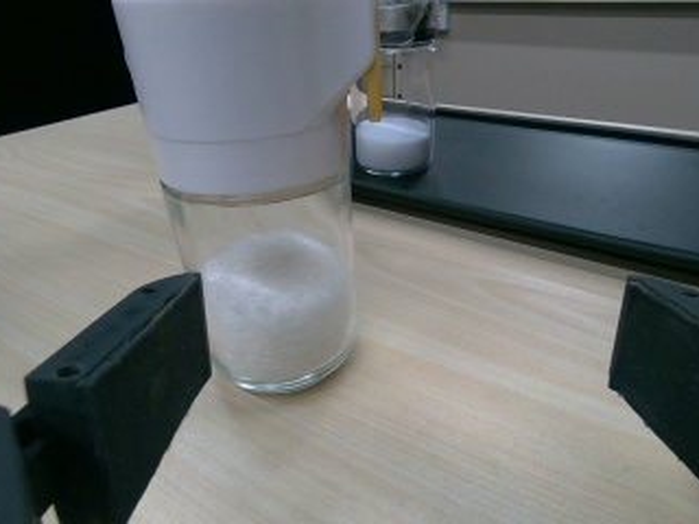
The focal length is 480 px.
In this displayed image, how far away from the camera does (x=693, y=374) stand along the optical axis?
2.81 inches

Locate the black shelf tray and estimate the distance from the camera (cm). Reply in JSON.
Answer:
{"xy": [647, 208], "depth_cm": 27.3}

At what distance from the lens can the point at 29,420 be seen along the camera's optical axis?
0.206 ft

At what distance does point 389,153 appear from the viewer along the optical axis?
32.1cm

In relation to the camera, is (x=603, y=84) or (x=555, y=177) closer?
(x=555, y=177)

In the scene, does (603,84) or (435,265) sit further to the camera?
(603,84)

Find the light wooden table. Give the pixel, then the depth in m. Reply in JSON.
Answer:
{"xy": [514, 383], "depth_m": 0.175}

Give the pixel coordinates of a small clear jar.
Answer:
(398, 121)

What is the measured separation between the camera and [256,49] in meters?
0.112

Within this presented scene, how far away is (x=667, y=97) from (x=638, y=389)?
1.648 metres

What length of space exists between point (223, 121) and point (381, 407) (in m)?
0.109

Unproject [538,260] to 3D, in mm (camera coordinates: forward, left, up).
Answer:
(247, -100, 1)

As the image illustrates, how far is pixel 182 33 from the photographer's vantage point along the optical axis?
109 millimetres

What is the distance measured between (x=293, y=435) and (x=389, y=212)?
0.578ft

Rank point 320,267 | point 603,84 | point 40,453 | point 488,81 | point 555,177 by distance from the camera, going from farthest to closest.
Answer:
1. point 488,81
2. point 603,84
3. point 555,177
4. point 320,267
5. point 40,453

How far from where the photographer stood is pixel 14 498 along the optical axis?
0.154 ft

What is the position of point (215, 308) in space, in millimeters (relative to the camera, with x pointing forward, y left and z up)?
(155, 43, -15)

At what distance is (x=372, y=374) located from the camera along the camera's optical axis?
0.183 metres

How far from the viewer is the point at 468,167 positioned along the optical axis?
0.341 meters

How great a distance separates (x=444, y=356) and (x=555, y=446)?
0.052m
